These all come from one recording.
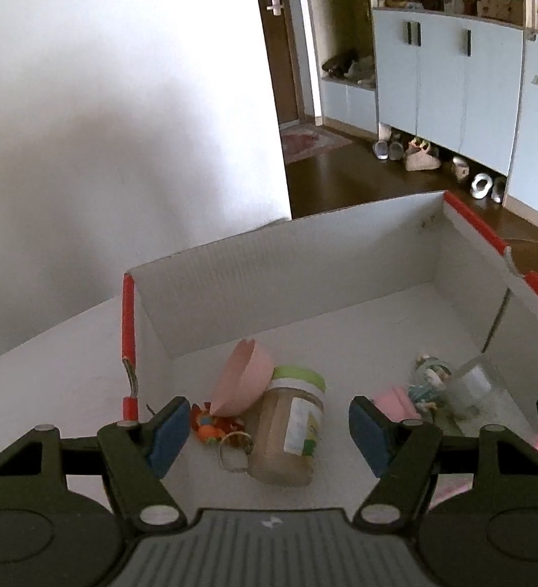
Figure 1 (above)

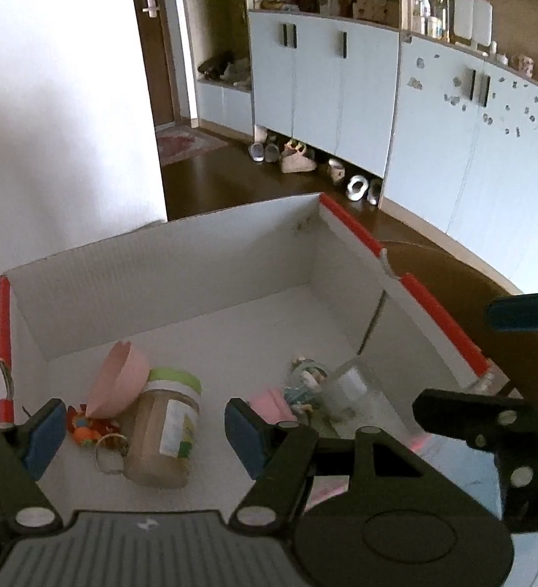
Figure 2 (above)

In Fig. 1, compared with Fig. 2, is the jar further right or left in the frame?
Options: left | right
right

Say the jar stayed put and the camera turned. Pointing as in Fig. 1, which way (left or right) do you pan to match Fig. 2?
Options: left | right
right

